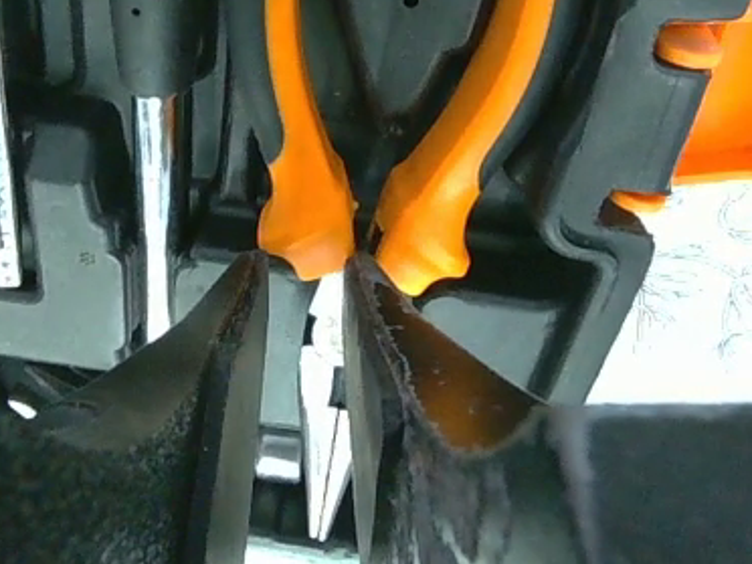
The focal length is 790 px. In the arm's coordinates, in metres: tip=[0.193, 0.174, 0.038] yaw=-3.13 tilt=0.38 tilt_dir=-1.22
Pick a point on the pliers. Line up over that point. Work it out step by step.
Pliers: at (433, 189)
Spot straight below the gripper: (307, 258)
Gap right in the picture ≈ 0.023 m
Gap up in the picture ≈ 0.015 m
Picture right, in the arm's axes = (cos(yaw), sin(yaw)) = (cos(-3.13), sin(-3.13)) = (-1.000, -0.012)
Picture up, in the arm's axes = (-sin(yaw), cos(yaw)) = (0.012, -1.000)
Move = gap right · picture right + gap up · picture up = 0.023 · (-1.000, -0.012) + 0.015 · (0.012, -1.000) = (-0.023, -0.015) m
Target = tip + move = (0.193, 0.174) + (-0.023, -0.015) = (0.170, 0.159) m
Distance to move = √((-0.023)² + (-0.015)²) = 0.027 m
Already lined up (within 0.02 m)? 0.027 ≥ 0.02, so no
